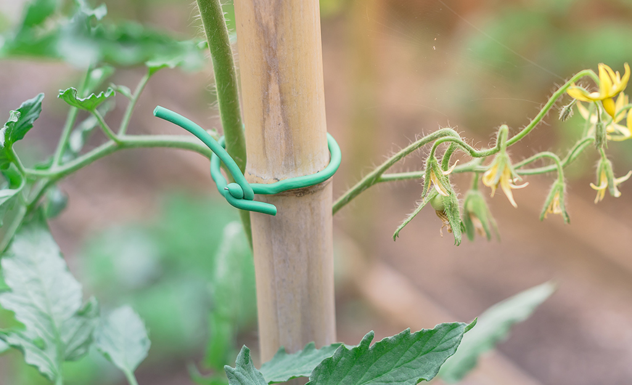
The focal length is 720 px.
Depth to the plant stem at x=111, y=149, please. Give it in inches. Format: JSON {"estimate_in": 8.1}
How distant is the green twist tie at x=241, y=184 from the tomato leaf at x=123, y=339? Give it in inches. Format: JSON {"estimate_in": 3.1}
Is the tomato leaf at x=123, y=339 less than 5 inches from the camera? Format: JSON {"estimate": false}
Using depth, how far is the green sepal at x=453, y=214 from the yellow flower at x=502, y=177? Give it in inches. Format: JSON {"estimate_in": 0.6}
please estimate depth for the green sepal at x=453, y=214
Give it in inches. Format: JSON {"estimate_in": 6.7}
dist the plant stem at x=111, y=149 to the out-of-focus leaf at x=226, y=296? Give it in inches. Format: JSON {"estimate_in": 3.3}
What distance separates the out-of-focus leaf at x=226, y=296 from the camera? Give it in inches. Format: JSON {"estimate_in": 10.5}
